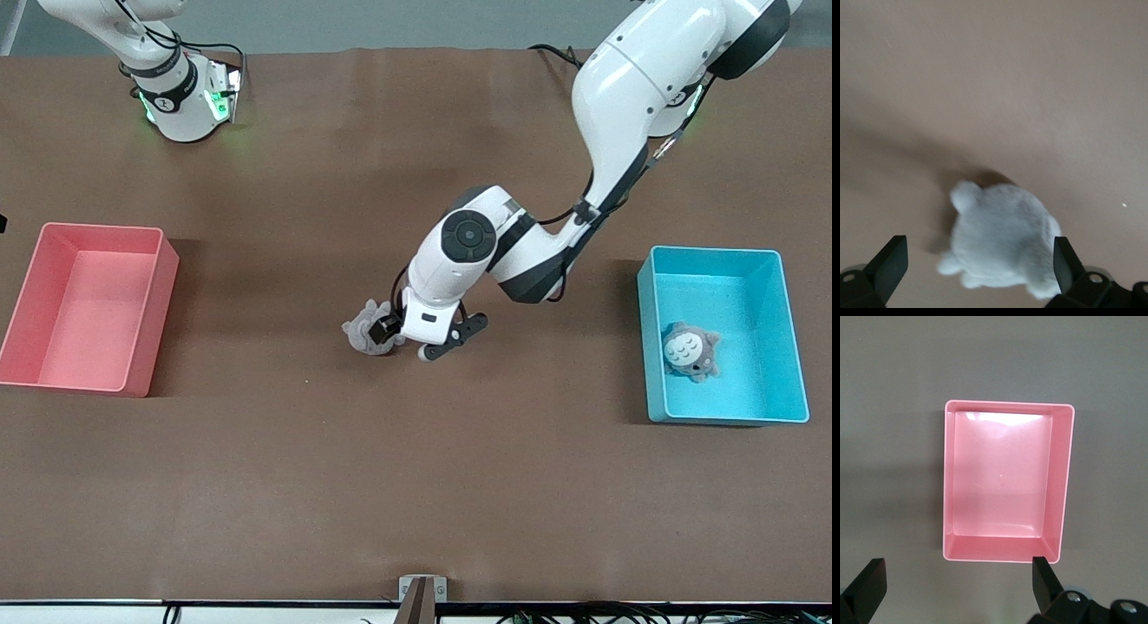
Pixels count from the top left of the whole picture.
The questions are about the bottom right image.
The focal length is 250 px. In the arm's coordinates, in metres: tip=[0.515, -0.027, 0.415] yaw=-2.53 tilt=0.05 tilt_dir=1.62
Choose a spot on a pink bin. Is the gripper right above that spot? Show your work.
Pink bin: pixel (999, 482)
Where the gripper would land: (973, 468)
Offset right in the image: about 0.061 m
Offset up in the image: about -0.034 m
Image right, in the arm's axes = (cos(yaw), sin(yaw)) = (cos(-2.53), sin(-2.53)) = (-0.819, -0.574)
Image up, in the arm's axes = (-sin(yaw), cos(yaw)) = (0.574, -0.819)
Move = offset right * image right + offset up * image up = 0.061 * (-0.819, -0.574) + (-0.034) * (0.574, -0.819) = (-0.069, -0.007) m
Target = tip + move = (0.515, -0.027) + (-0.069, -0.007) = (0.446, -0.034) m
Distance to move = sqrt((-0.069)^2 + (-0.007)^2) = 0.069 m
Lined up (within 0.02 m)? 0.069 >= 0.02, so no
